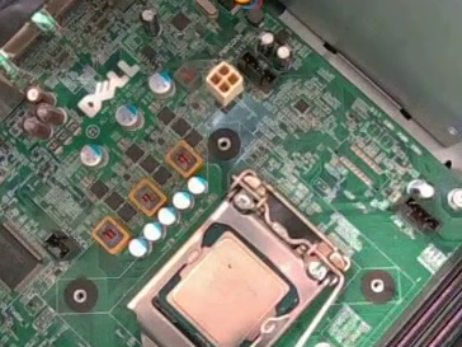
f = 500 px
Would a small pan to the right move the green motherboard seen at [330, 145] closer to the edge of the picture?
=> no
If you kept only the pixel columns with index below width / 2, would the part of the green motherboard seen at [330, 145] still be visible?
=> no
